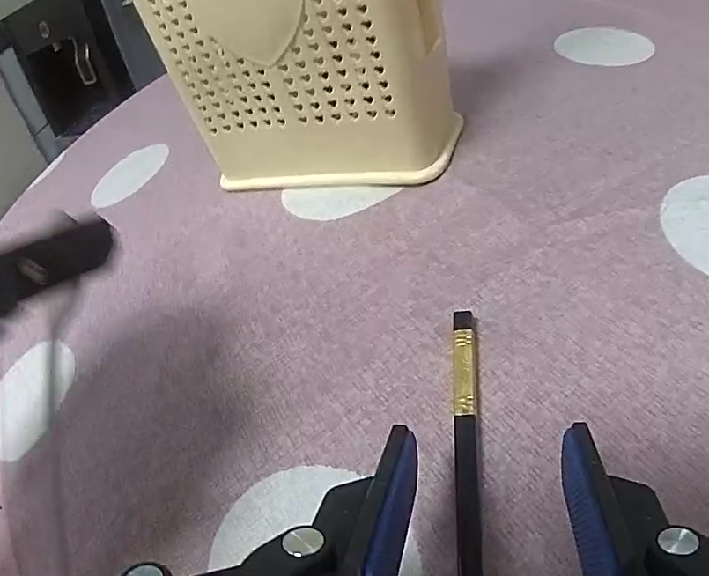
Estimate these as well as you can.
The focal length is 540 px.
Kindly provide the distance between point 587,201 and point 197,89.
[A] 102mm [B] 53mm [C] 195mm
C

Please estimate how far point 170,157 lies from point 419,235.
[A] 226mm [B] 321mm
A

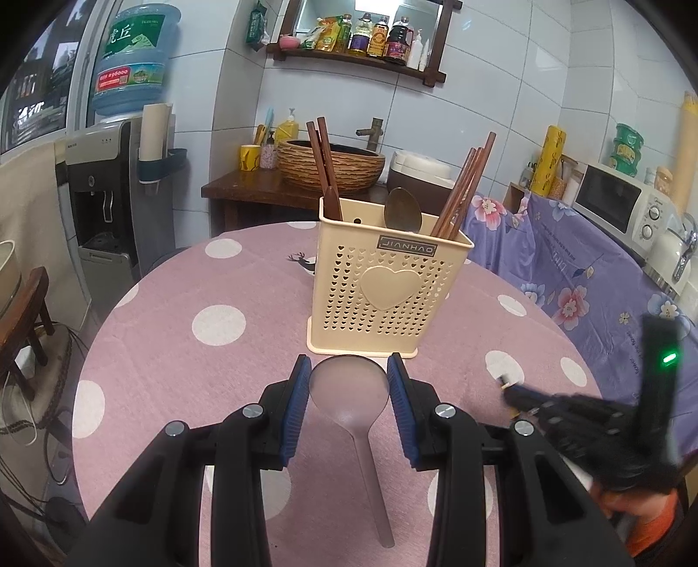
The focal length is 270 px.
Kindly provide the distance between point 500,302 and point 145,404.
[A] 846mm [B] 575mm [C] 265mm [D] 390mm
B

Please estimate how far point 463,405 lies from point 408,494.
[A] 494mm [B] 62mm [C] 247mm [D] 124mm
D

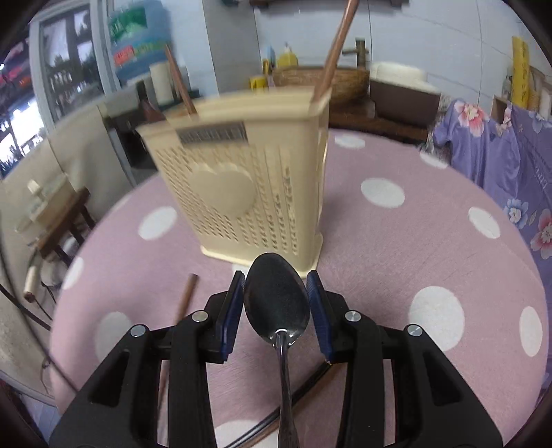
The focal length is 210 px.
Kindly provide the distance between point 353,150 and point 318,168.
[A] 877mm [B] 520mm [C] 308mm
C

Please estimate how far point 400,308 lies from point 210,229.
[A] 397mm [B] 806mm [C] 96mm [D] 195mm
D

